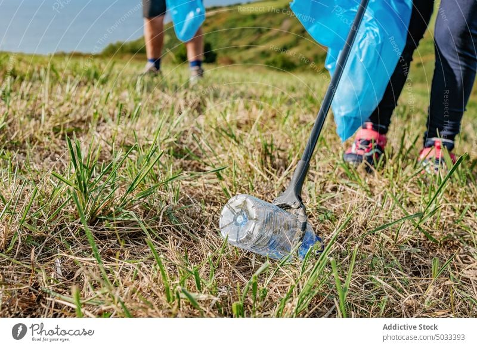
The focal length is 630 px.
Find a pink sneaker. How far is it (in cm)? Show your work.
Pixel: (366, 146)
Opposite edges: (352, 164), (378, 132)
Size in pixels = √((378 - 352)² + (164 - 132)²) = 41 px
Physical size ≈ 11.9 cm
Depth = focal length · physical size / size in pixels = 630 · 11.9 / 41 = 182.9 cm
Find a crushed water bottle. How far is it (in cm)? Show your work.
Pixel: (263, 228)
Opposite edges: (222, 213), (319, 248)
Size in pixels = √((319 - 222)² + (248 - 213)²) = 103 px
Physical size ≈ 22.6 cm
Depth = focal length · physical size / size in pixels = 630 · 22.6 / 103 = 138.2 cm
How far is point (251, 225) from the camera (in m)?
1.354
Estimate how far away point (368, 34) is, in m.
1.675
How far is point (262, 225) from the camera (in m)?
1.348
